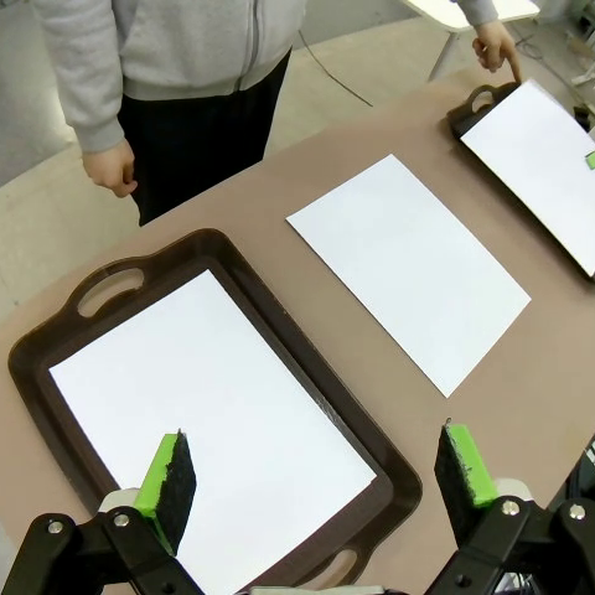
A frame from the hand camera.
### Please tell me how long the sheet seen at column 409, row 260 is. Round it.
Measured along its longest side, the sheet seen at column 409, row 260 is about 12 in.

